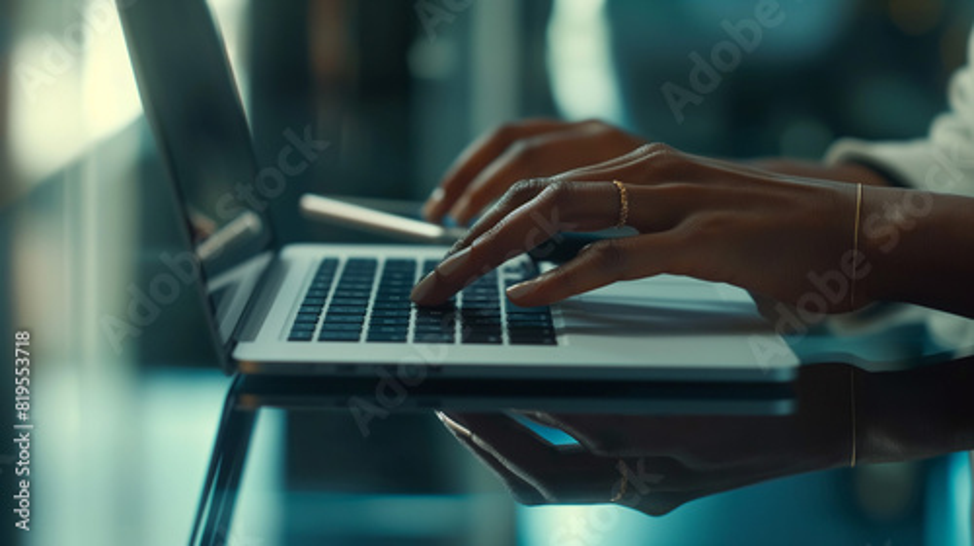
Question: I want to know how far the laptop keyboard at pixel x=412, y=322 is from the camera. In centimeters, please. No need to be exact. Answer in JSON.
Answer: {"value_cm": 63}

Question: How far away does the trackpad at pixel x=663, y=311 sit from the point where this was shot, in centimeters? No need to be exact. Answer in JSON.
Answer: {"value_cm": 65}

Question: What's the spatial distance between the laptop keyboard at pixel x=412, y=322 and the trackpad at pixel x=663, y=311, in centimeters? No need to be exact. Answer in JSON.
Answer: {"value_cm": 10}

